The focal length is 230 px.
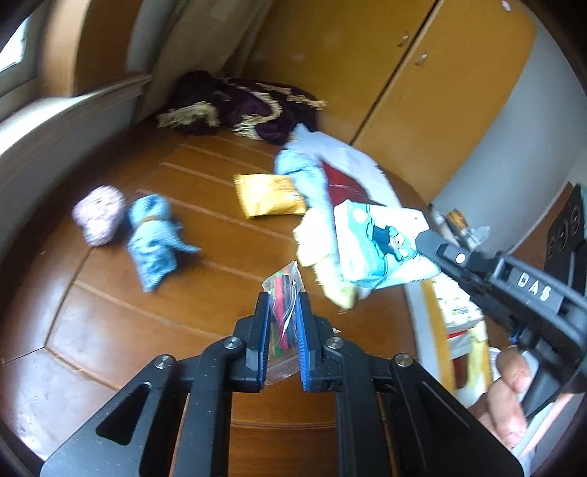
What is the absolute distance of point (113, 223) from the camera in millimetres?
152

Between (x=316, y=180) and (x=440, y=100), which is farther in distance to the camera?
(x=440, y=100)

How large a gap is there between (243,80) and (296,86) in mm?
163

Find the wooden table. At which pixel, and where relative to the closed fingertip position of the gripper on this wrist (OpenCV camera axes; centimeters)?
(176, 294), offset (-8.3, 0.7, 3.3)

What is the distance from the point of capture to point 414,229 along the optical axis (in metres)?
0.141

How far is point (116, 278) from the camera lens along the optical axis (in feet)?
0.479

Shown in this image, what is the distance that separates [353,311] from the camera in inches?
8.82

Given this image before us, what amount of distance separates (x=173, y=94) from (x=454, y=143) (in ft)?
2.757

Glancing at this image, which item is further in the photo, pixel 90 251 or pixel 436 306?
pixel 436 306

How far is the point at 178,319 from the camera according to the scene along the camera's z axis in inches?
5.95

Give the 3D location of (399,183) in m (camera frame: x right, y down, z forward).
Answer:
(0.377, -0.185, 0.639)

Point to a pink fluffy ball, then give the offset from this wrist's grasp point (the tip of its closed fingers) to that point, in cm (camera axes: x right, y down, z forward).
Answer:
(97,215), offset (-15.4, -5.7, 1.3)

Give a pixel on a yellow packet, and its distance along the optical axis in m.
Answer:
[268,195], 0.255 m

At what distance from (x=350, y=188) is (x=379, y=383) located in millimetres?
216

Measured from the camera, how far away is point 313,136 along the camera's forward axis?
54.8cm

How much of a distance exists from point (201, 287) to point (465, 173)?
175.8cm

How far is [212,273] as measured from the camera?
7.46 inches

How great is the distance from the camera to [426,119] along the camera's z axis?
0.530 meters

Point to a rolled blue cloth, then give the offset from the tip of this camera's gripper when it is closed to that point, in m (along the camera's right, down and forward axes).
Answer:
(154,235), offset (-0.094, -0.039, 0.020)

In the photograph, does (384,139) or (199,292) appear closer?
(199,292)

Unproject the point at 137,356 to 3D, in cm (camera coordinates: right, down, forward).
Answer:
(-10.0, 8.0, 11.9)
